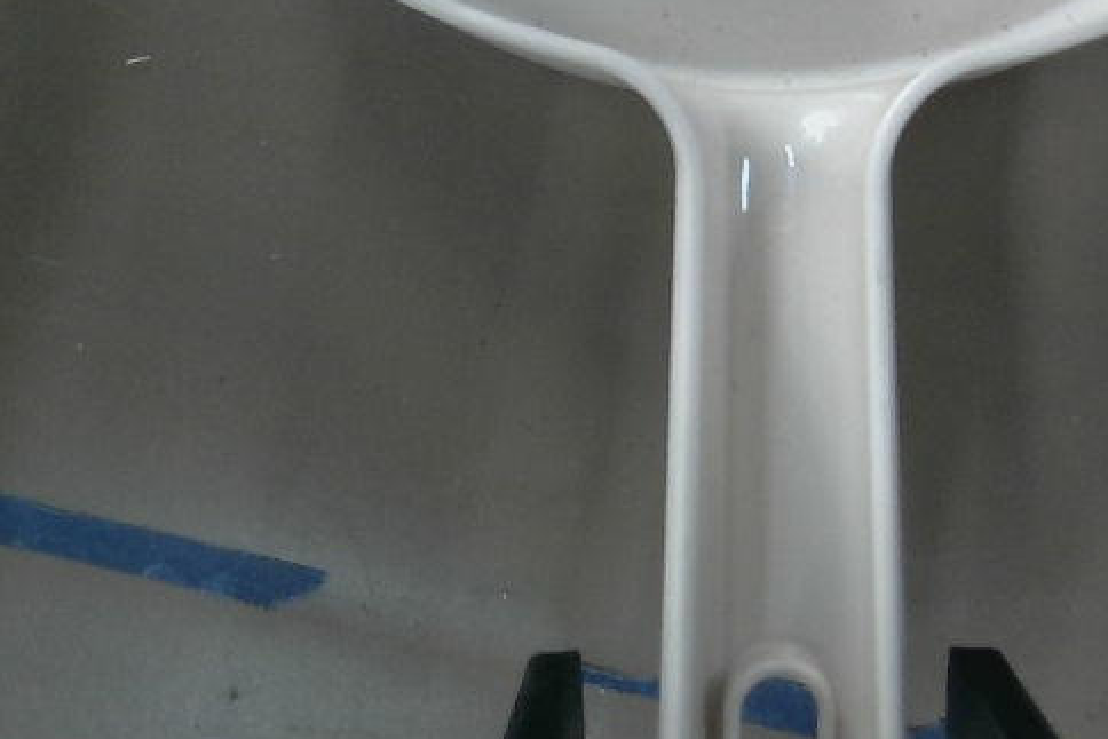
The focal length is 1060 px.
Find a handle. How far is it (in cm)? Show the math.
Position in the image: (781, 433)
Edge pixels: (669, 478), (896, 478)
Size in pixels = 896 - 669 = 227 px
Physical size: about 2.9 cm
Depth = focal length * physical size / size in pixels = 1060 * 2.9 / 227 = 13.5 cm
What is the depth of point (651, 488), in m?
0.213
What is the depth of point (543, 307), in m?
0.213
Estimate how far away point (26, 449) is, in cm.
21.8
